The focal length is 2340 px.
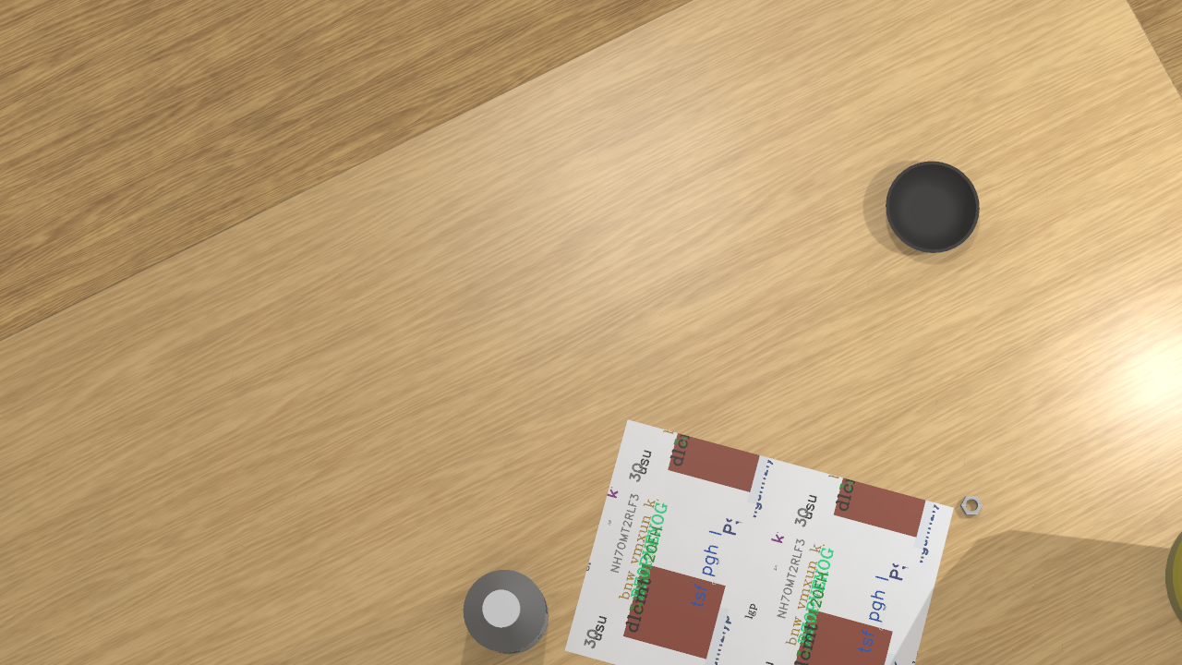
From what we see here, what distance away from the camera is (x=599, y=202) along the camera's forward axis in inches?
82.77

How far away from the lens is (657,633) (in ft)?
6.706

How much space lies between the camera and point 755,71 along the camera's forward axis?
212.0cm

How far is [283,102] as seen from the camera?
289.8 cm

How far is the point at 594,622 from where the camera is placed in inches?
80.54

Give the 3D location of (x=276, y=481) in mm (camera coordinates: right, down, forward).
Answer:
(-277, 132, 2067)

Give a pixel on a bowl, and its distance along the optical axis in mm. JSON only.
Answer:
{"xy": [932, 207], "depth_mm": 2095}

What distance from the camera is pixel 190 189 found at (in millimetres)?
2882

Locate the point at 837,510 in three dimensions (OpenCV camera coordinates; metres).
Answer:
(0.216, 0.156, 2.059)

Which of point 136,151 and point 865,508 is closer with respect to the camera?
point 865,508

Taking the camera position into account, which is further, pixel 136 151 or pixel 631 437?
pixel 136 151

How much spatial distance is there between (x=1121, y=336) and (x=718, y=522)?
15.55 inches

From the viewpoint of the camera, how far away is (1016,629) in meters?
2.043

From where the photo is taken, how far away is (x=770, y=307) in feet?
6.847

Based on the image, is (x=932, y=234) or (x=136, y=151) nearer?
(x=932, y=234)

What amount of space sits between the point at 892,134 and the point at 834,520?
13.87 inches

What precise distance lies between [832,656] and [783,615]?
0.055 meters

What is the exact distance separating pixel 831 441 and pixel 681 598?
0.193m
